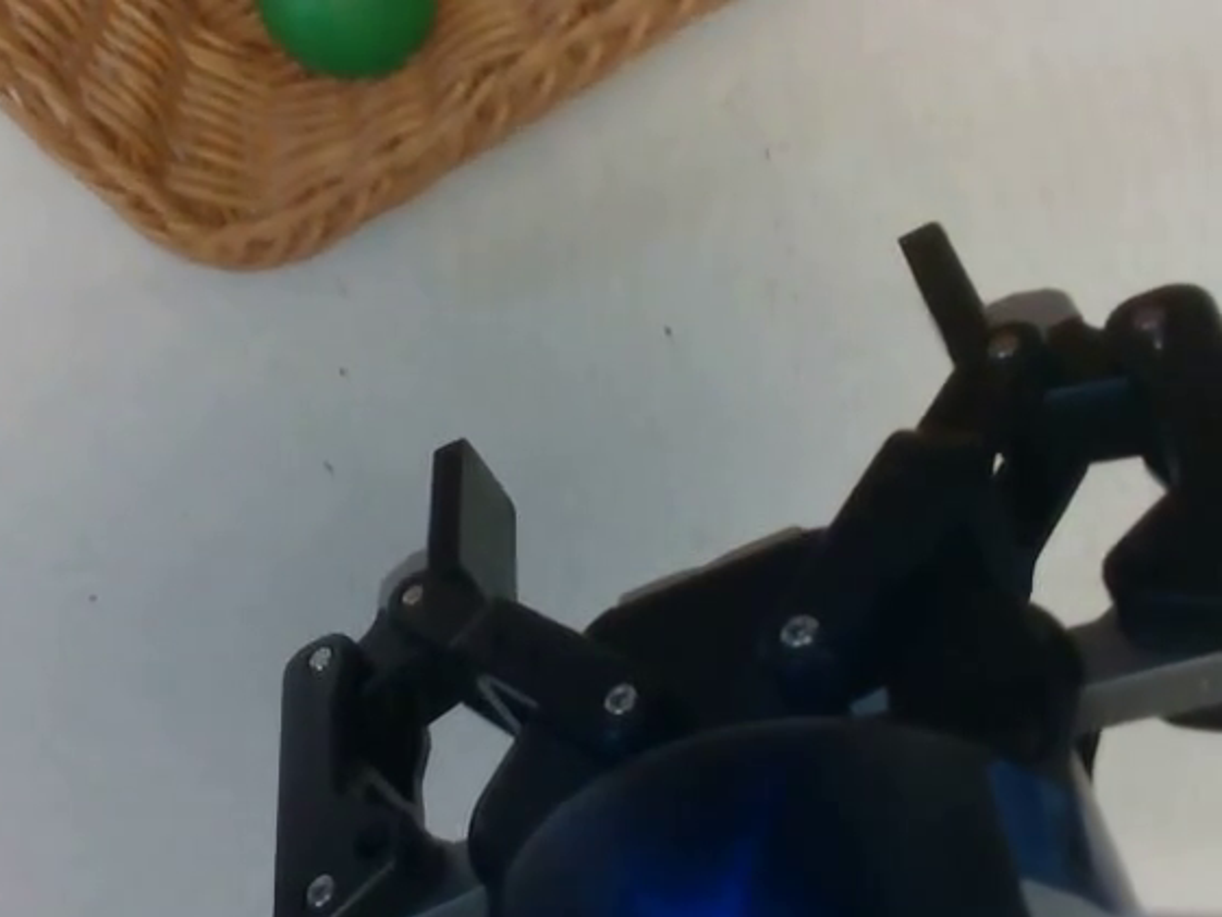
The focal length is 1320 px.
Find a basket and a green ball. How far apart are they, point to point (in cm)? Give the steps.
Basket: pixel (247, 162), depth ≈ 34.5 cm
Green ball: pixel (338, 38), depth ≈ 31.9 cm
Difference across the image ≈ 3.5 cm
Depth difference = 34.5 − 31.9 = 2.6 cm
Straight-line distance = √(difference across the image² + depth difference²) = √(3.5² + 2.6²) = 4.4 cm
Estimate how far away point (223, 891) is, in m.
0.62
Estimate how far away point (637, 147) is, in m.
0.38
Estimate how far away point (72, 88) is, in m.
0.32
